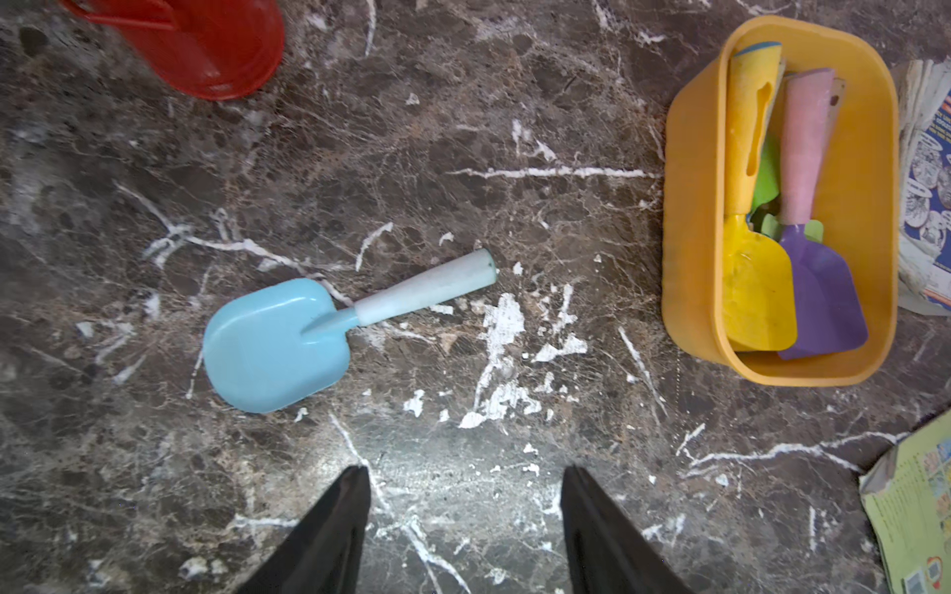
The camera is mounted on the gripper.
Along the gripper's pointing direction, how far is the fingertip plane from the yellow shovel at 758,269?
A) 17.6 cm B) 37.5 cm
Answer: A)
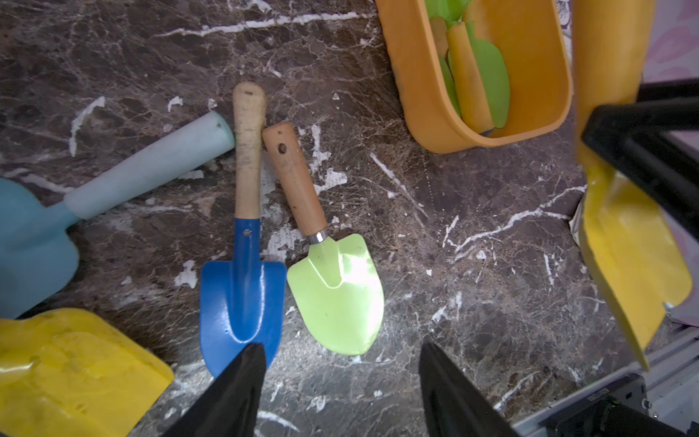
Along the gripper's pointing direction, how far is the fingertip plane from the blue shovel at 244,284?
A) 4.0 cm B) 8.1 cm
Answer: B)
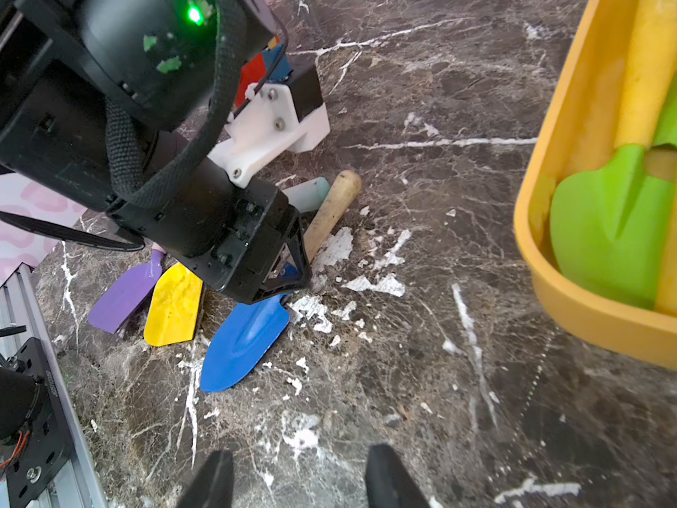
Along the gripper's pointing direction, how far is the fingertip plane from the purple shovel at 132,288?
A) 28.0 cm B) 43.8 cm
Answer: A)
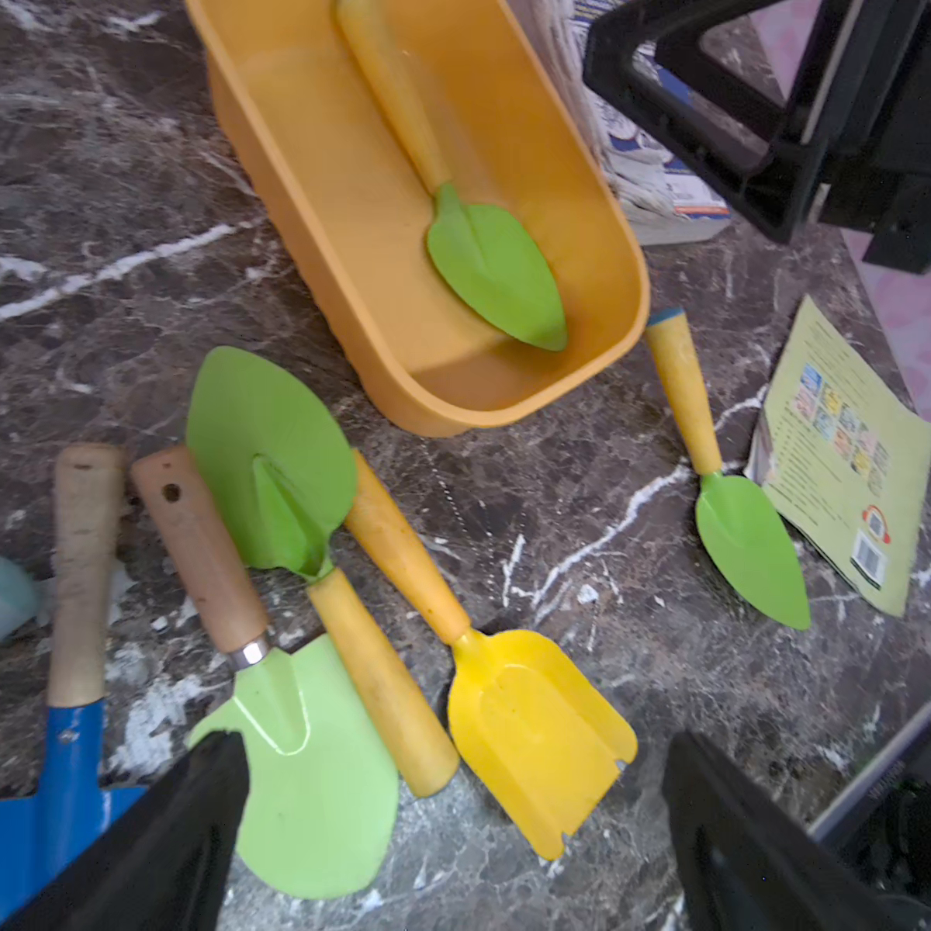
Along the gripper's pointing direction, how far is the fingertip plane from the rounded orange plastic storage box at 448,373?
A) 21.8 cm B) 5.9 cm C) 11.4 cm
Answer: A)
